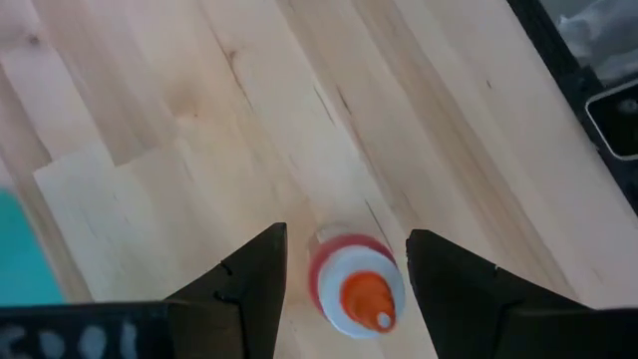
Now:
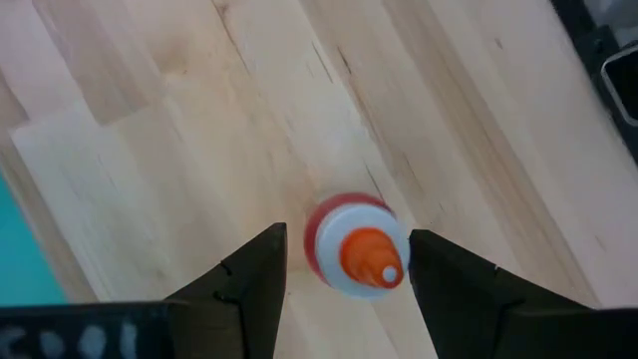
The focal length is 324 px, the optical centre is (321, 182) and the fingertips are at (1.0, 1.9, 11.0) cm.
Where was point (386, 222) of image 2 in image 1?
[384, 267]
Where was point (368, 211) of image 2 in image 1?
[368, 256]
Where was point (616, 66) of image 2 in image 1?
[599, 104]
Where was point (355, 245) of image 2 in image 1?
[355, 288]
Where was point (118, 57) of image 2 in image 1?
[134, 102]
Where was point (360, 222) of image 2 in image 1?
[360, 266]
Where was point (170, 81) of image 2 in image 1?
[182, 123]
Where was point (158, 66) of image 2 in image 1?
[170, 110]
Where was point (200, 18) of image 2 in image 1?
[210, 64]
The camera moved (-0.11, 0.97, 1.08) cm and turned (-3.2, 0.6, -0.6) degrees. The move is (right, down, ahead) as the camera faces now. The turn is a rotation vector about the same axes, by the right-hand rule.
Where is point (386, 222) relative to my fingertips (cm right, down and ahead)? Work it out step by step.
Same point in image 1: (384, 267)
Lens distortion: small
Without the rotation = (384, 267) rotated by (3.2, -0.6, 0.6) degrees = (379, 248)
Shift in y = 248 - 222 = 26 px
Pixels from centre = 248 - 182 = 66 px
Depth = (focal length * move down - pixels from centre * move ahead) / shift = (324 * 0.97 - 66 * 1.08) / 26 = (314.28 - 71.28) / 26 = 243 / 26 = 9.3 cm
Right of the camera = (x - centre x) * depth / focal length = (386 - 321) * 9.3 / 324 = 1.9 cm
Down from the camera = (y - centre y) * depth / focal length = (222 - 182) * 9.3 / 324 = 1.1 cm
Offset = (right, down, depth) - fingertips = (1.9, 1.1, 9.3) - (1.0, 1.9, 11.0) = (0.9, -0.8, -1.7) cm
Between the fingers? maybe
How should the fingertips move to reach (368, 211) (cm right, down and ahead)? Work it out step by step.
Same point in image 1: (368, 256)
Lens distortion: small
Without the rotation = (368, 256) rotated by (3.2, -0.6, 0.6) degrees = (363, 238)
Shift in y = 238 - 211 = 27 px
Pixels from centre = 238 - 182 = 56 px
Depth = (focal length * move down - pixels from centre * move ahead) / shift = (324 * 0.97 - 56 * 1.08) / 27 = (314.28 - 60.48) / 27 = 253.8 / 27 = 9.4 cm
Right of the camera = (x - centre x) * depth / focal length = (368 - 321) * 9.4 / 324 = 1.4 cm
Down from the camera = (y - centre y) * depth / focal length = (211 - 182) * 9.4 / 324 = 0.8 cm
Offset = (right, down, depth) - fingertips = (1.4, 0.8, 9.4) - (1.0, 1.9, 11.0) = (0.4, -1.1, -1.6) cm
Between the fingers? maybe
